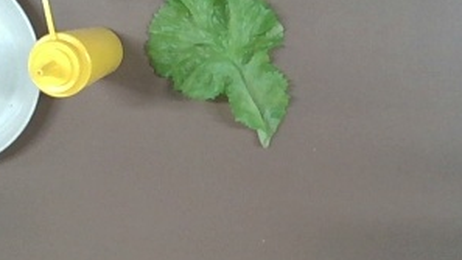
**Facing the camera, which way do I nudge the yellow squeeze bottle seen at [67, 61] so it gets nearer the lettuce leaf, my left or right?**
left

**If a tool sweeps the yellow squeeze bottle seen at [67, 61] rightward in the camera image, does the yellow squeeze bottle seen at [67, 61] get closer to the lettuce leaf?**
yes

